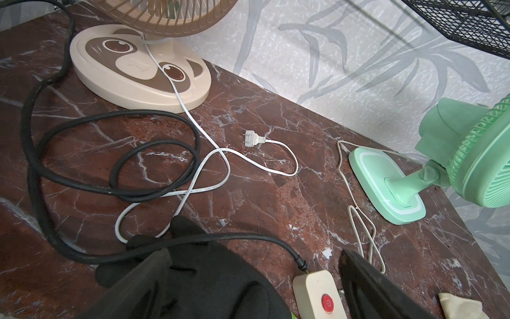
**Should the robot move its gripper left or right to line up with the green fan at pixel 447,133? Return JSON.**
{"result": "right"}

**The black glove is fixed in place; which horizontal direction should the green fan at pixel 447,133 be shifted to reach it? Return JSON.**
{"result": "left"}

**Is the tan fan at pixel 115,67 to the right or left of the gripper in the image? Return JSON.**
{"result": "left"}

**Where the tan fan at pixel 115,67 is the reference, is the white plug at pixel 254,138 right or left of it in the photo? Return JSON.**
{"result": "right"}

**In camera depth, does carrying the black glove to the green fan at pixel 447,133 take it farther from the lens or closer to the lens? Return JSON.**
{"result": "farther"}

